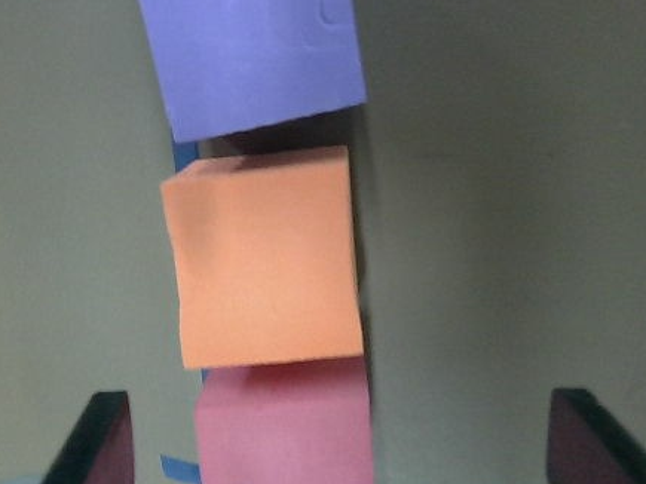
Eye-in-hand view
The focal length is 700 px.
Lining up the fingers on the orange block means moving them 2.2 cm left and 3.1 cm up.
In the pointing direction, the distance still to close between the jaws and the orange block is 5.5 cm.
